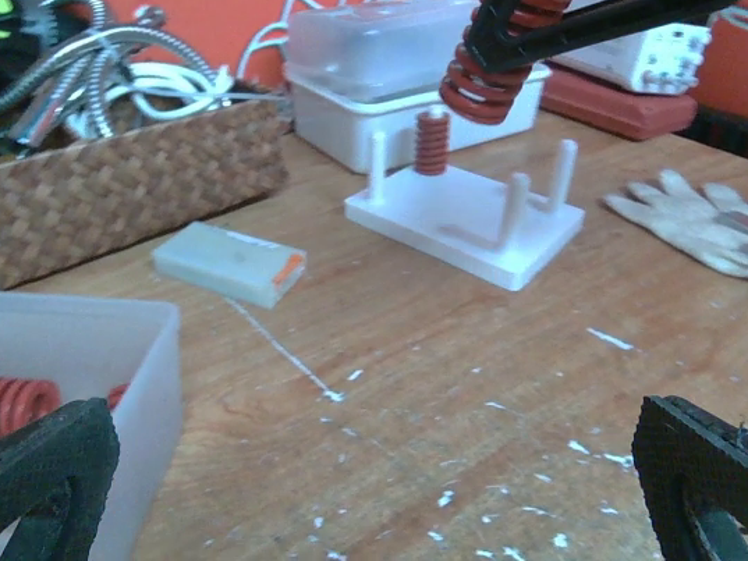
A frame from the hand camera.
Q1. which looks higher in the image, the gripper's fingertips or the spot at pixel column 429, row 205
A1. The spot at pixel column 429, row 205 is higher in the image.

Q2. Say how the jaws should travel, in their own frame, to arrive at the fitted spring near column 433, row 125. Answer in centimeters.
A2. You'd move 5.0 cm right, 4.7 cm down and 39.4 cm forward.

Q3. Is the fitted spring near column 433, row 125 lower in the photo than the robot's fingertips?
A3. No.

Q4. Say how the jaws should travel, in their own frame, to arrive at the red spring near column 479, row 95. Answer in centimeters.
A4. Measured from the fingertips in the gripper's own frame, the red spring near column 479, row 95 lies 3.9 cm right, 3.1 cm up and 13.3 cm forward.

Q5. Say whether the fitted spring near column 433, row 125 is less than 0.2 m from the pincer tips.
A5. no

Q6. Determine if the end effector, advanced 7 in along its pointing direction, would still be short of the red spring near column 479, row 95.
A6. no

